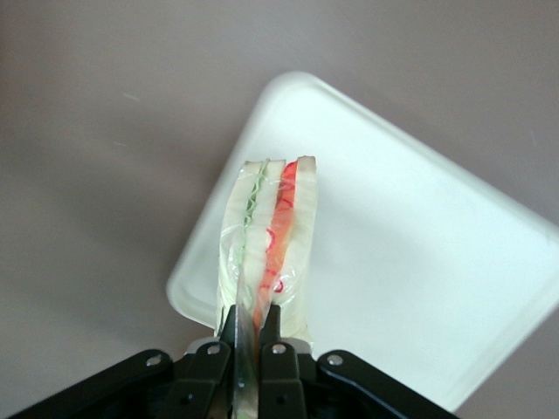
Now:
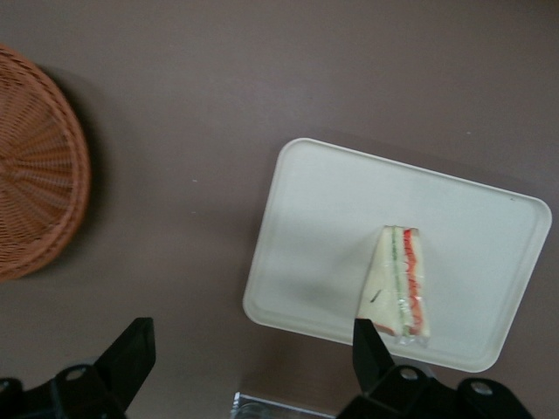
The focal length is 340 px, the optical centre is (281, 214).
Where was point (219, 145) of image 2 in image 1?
[174, 49]
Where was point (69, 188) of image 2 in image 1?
out of view
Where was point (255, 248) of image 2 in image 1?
[198, 216]
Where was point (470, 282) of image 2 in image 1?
[458, 318]
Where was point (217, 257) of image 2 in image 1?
[140, 216]
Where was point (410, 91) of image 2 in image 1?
[479, 48]
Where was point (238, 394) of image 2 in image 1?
hidden
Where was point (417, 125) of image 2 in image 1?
[469, 102]
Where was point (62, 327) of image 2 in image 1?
out of view
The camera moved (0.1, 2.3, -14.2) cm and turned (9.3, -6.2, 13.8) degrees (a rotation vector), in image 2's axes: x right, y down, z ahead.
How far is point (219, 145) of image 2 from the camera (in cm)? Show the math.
Same point in image 1: (174, 49)
Lens distortion: small
With the camera's turn undone = (174, 49) rotated by (-9.3, 6.2, -13.8) degrees = (191, 139)
Shift in x = 191 - 219 = -28 px
Pixels from centre = 191 - 281 = -90 px
Depth = (focal length * move right - pixels from centre * move ahead) / shift = (340 * 0.1 - (-90) * (-14.2)) / (-28) = (34 - 1278) / (-28) = -1244 / (-28) = 44.4 cm
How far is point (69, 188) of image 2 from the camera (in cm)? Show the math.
Same point in image 1: out of view, so can't triangulate
Depth ≈ 44.3 cm
